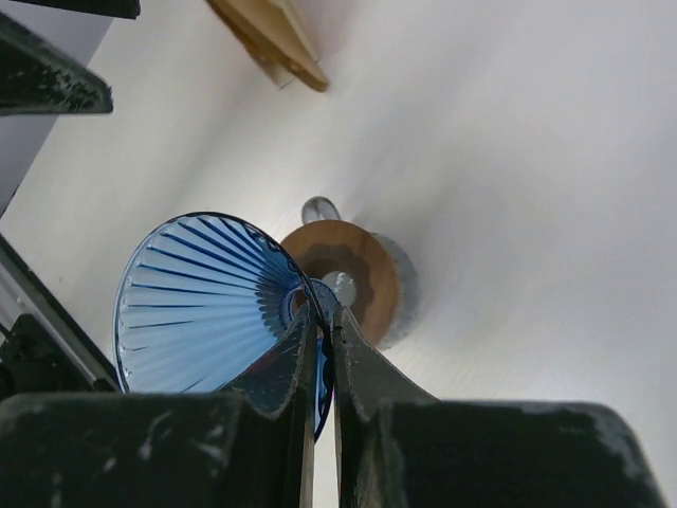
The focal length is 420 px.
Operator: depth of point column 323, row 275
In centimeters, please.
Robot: It's 30.0 cm away.
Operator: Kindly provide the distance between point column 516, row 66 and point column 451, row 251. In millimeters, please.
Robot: That's roughly 172 mm.
